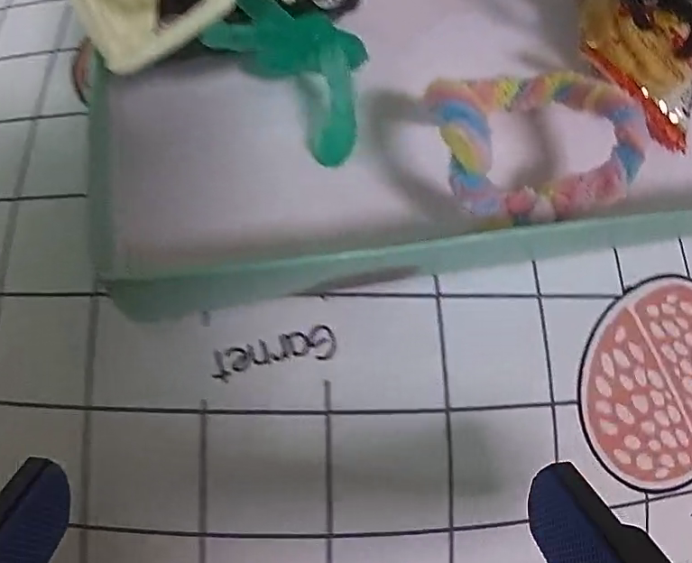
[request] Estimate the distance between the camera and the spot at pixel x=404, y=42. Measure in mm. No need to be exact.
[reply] 169 millimeters.
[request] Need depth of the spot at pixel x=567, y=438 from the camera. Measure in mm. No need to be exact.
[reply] 133 millimeters.
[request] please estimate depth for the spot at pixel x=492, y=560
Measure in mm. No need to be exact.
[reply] 120 millimeters.
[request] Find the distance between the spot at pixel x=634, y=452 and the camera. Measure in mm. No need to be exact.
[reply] 134 millimeters.
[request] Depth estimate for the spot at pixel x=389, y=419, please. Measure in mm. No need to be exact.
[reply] 130 millimeters.
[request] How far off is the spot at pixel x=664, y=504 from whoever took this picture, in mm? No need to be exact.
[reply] 129 millimeters.
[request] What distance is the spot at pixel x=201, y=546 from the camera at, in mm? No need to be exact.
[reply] 114 millimeters.
